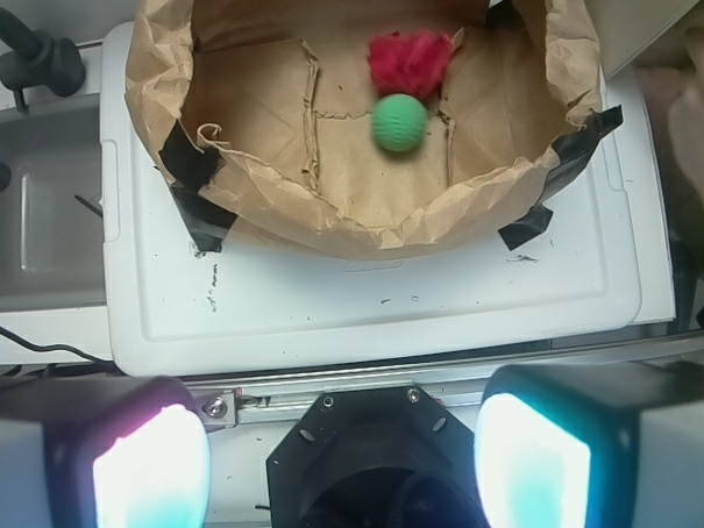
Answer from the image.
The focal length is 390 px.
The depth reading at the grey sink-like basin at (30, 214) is 29.5 cm.
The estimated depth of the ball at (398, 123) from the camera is 27.2 cm.
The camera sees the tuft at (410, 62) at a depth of 26.5 cm.
